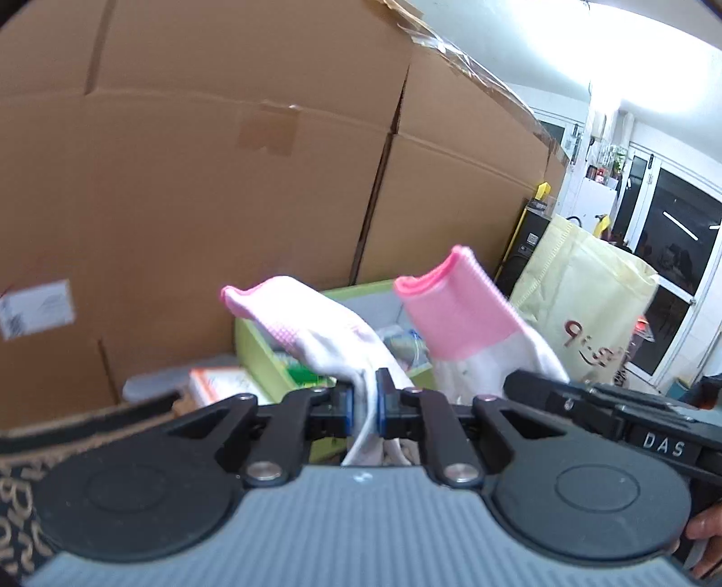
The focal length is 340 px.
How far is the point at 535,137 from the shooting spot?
2.297 feet

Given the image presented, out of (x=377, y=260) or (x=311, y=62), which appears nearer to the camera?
(x=311, y=62)

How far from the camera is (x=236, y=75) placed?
0.230m

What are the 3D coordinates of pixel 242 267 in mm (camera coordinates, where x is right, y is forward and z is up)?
(-127, 343, 29)

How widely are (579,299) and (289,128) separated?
1.524ft

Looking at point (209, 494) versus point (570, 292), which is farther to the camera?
point (570, 292)

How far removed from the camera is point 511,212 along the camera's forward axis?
30.25 inches

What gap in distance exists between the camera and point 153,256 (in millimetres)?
263

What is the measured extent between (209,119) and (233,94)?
1.23 inches

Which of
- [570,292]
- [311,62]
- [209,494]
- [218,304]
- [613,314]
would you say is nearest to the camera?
[209,494]

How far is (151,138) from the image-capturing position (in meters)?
0.211

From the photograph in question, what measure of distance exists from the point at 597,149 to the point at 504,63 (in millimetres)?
1272

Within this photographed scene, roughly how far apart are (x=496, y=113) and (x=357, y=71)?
34.7 centimetres

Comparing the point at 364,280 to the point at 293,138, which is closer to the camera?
the point at 293,138

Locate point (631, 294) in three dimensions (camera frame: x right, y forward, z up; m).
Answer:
(0.390, 0.370, -0.001)

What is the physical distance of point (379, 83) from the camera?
0.338 metres

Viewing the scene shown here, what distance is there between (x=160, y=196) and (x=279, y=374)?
19.0 centimetres

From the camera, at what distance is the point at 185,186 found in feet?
0.836

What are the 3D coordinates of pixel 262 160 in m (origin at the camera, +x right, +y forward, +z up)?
(-0.096, 0.297, 0.128)

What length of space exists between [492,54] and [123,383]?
9.482 feet

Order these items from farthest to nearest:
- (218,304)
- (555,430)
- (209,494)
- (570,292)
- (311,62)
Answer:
1. (570,292)
2. (218,304)
3. (311,62)
4. (555,430)
5. (209,494)

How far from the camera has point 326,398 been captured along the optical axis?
0.355 feet

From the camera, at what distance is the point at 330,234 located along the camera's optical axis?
41.3 centimetres
